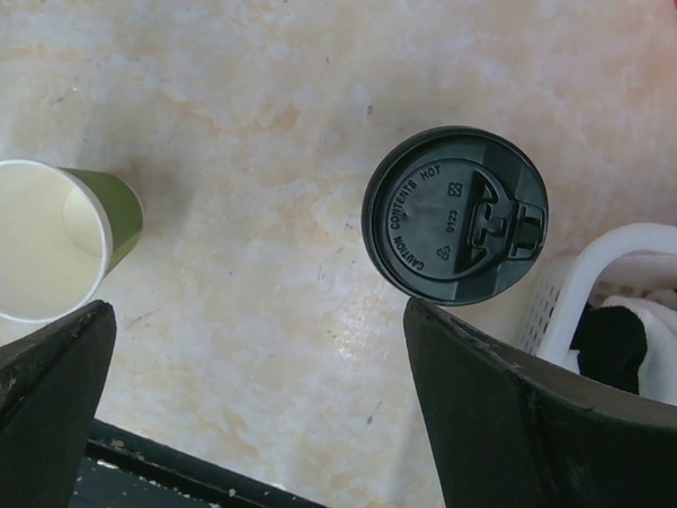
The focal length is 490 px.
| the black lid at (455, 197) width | 3.4 inches |
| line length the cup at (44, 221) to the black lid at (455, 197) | 10.9 inches |
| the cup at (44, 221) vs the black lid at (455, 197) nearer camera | The black lid |
